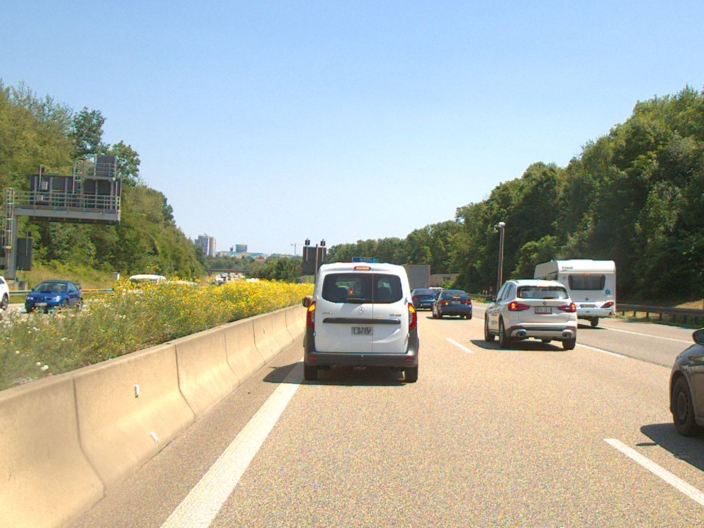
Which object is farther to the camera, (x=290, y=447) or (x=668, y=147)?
(x=668, y=147)

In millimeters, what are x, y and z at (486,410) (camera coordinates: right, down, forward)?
(1642, 1708, 11243)

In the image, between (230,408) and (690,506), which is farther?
(230,408)

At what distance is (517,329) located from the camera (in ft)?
72.5

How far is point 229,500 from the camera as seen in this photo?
6.61 meters

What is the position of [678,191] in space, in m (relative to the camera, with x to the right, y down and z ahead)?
(24.90, -5.29, 69.99)

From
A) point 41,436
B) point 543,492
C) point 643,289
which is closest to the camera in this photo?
point 41,436

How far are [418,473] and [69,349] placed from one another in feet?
13.9

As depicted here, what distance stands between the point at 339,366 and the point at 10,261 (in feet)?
210

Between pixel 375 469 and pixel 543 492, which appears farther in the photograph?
pixel 375 469

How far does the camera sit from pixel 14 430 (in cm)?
531

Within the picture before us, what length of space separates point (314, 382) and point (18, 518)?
9.11 meters

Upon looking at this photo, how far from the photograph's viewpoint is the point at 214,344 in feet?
40.6

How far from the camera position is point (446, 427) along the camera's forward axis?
398 inches

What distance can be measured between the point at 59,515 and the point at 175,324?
7.12 meters

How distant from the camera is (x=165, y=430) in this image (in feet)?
28.2

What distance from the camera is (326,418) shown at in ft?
34.6

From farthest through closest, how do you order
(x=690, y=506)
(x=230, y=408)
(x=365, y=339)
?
(x=365, y=339), (x=230, y=408), (x=690, y=506)

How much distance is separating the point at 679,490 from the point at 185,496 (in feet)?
12.0

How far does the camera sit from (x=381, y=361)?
1345 centimetres

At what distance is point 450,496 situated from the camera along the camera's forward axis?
21.9 feet

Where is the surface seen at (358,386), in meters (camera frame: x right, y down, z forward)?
(0.10, 1.75, 13.84)

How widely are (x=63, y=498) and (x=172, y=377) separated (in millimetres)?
3840
